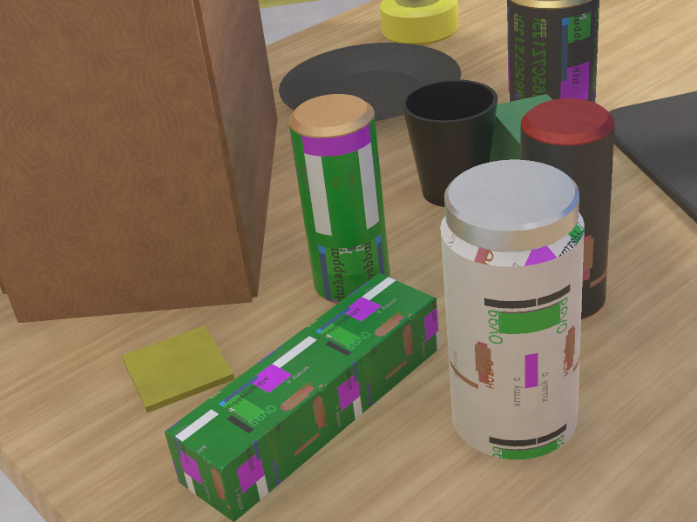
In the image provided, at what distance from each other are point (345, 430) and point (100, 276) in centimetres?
21.0

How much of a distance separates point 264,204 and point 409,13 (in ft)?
1.092

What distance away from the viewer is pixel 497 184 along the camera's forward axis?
484 millimetres

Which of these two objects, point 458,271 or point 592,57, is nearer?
point 458,271

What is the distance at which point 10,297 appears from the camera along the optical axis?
68.1 centimetres

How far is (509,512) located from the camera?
512mm

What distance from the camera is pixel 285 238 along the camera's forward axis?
2.446 ft

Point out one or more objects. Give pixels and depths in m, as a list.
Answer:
- tile [177,368]: 0.627 m
- plate [368,75]: 0.960 m
- jar [513,306]: 0.474 m
- box [302,395]: 0.540 m

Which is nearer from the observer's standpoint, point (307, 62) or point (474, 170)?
point (474, 170)

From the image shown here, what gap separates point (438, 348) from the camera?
622mm

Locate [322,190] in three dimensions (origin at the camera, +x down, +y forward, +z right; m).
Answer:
(-0.044, 0.616, -0.016)

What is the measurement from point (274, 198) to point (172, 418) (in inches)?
9.81

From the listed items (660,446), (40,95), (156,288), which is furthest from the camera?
(156,288)

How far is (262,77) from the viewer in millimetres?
829

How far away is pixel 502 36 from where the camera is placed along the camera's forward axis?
3.325 feet

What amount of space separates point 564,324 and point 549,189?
0.068 m

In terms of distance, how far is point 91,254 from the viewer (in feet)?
2.168

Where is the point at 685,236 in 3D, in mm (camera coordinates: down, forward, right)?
(-17, 695, 234)
